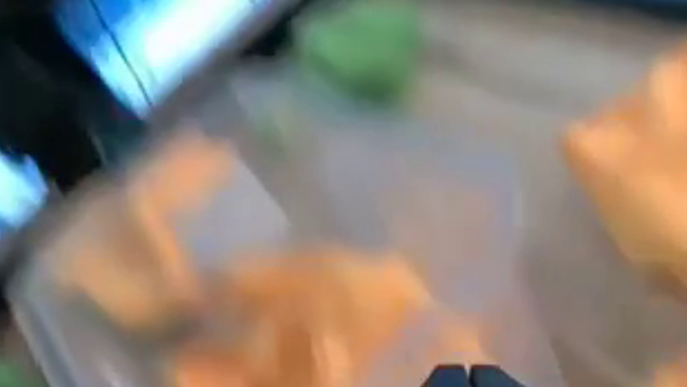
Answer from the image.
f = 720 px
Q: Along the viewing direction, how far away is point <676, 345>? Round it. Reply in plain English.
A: Roughly 35 centimetres from the viewpoint.
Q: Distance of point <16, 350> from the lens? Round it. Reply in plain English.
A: Its depth is about 66 centimetres.
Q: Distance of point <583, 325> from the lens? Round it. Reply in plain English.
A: 38 centimetres from the camera.
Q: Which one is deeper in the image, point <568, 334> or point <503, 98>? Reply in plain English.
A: That would be point <503, 98>.
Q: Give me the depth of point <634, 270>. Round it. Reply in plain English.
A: 39 centimetres.
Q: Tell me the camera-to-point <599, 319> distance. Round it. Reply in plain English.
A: Roughly 38 centimetres from the viewpoint.
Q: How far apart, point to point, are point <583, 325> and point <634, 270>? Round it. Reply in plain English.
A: It comes to 4 centimetres.
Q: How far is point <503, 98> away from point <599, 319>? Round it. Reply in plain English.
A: Somewhere around 22 centimetres.
